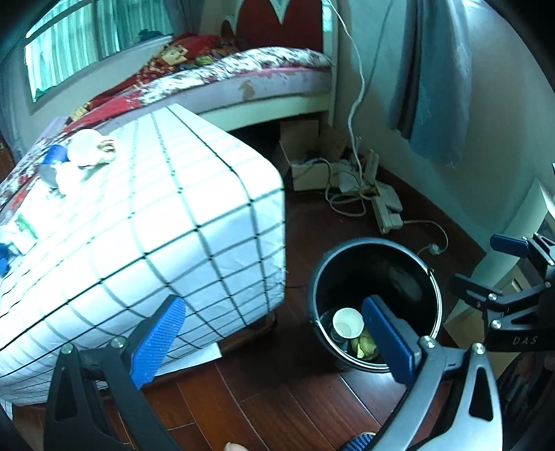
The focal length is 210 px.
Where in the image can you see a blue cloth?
[437,76]

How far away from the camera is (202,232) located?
15.5 cm

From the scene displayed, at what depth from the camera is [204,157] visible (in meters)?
0.193

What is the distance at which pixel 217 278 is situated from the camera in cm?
20.1

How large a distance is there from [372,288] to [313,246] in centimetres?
26.1

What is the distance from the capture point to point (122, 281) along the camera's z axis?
13.3 cm

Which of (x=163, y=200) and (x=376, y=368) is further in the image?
(x=376, y=368)

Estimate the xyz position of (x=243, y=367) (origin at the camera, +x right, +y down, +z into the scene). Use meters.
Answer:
(-0.066, 0.314, 0.437)

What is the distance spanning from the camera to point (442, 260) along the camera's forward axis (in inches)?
22.51

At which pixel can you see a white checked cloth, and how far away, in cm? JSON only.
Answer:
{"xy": [156, 208], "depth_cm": 15.0}

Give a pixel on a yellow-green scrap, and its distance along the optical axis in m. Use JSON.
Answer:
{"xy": [364, 345], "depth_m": 0.399}

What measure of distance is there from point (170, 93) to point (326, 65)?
0.645 metres

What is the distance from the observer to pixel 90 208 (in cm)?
16.9

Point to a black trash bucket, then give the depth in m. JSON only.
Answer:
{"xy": [430, 277], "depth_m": 0.295}

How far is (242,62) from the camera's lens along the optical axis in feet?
1.841

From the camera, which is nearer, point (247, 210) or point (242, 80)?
point (247, 210)

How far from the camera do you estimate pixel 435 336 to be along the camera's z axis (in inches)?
8.83

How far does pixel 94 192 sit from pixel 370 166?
0.881 metres

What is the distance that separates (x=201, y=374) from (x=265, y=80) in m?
0.941

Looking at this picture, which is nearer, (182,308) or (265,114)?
(182,308)

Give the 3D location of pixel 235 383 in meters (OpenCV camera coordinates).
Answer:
(-0.084, 0.348, 0.411)

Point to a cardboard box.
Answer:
(308, 156)

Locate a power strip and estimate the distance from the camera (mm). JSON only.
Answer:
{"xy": [391, 205], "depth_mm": 711}
